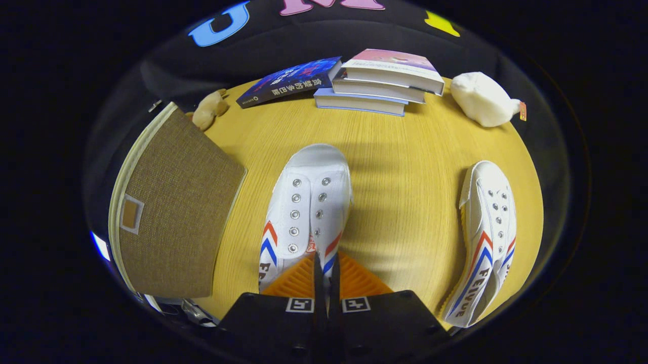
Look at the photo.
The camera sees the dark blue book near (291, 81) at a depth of 264 millimeters.
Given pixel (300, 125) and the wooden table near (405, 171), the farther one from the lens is pixel (300, 125).
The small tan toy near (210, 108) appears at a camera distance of 368 millimeters.
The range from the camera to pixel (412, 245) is 159 millimeters.
